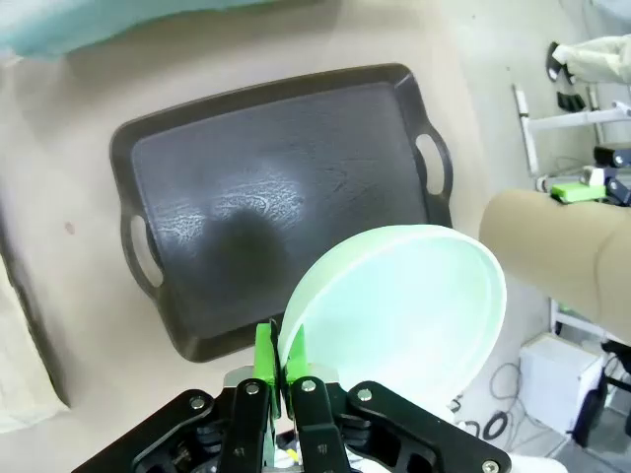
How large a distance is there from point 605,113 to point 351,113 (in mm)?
1571

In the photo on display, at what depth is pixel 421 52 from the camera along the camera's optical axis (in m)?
0.455

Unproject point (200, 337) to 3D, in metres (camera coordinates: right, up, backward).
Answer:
(-0.130, -0.113, -0.411)

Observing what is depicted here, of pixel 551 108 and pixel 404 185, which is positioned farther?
pixel 551 108

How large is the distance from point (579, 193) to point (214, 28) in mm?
420

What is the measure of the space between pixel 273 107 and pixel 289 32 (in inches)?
4.29

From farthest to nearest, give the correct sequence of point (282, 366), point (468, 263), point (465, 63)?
1. point (465, 63)
2. point (468, 263)
3. point (282, 366)

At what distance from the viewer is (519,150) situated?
5.440 ft

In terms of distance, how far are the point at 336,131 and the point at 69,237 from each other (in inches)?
13.81

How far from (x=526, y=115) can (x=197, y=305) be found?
1964mm

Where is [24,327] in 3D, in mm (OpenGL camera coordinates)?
(-351, -104, -336)

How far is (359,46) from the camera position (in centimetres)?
42.8

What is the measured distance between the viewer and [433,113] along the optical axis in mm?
471

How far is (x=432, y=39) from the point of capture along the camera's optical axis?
18.05 inches

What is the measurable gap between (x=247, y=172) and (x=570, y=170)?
2.240 metres

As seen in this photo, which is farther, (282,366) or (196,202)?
(196,202)

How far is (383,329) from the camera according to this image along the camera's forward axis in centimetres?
17.9

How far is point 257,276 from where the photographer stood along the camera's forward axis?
0.423m

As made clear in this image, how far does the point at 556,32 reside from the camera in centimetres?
171.3

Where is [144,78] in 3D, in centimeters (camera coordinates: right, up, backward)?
(-19.3, 19.5, -36.2)

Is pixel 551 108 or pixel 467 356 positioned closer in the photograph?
pixel 467 356

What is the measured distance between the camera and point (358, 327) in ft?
0.577

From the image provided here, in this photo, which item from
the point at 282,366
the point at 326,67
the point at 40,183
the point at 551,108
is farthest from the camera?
the point at 551,108
